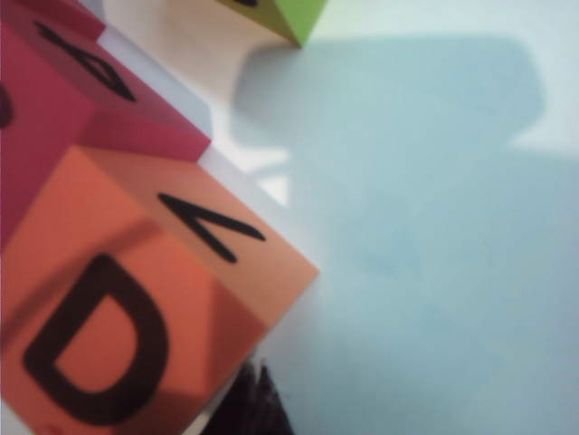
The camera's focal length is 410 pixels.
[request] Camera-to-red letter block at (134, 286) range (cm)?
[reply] 7.6 centimetres
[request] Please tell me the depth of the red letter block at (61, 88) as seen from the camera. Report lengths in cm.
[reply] 7.9 centimetres
